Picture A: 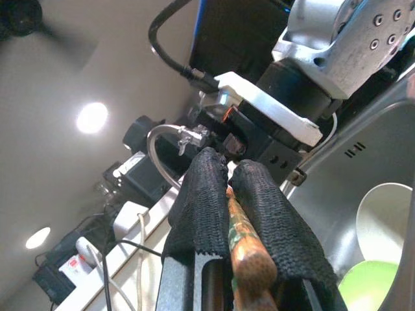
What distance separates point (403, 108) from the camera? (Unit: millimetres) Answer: Approximately 441 millimetres.
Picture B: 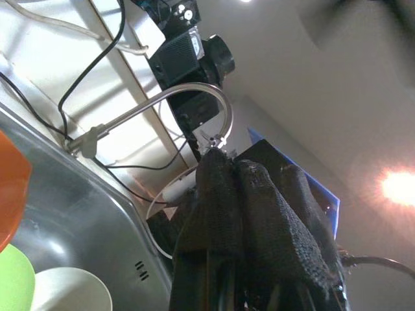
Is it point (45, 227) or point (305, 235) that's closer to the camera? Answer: Point (305, 235).
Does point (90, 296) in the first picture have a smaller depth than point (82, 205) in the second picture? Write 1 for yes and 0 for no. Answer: 1
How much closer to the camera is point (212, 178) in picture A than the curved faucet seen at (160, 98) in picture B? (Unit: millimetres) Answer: 473 millimetres.
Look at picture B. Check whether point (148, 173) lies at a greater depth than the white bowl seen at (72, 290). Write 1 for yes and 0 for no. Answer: 1
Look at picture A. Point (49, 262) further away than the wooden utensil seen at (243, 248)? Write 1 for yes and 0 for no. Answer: 1
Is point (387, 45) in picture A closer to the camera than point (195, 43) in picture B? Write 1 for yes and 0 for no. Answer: 1
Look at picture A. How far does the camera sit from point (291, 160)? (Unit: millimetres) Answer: Approximately 163 millimetres.
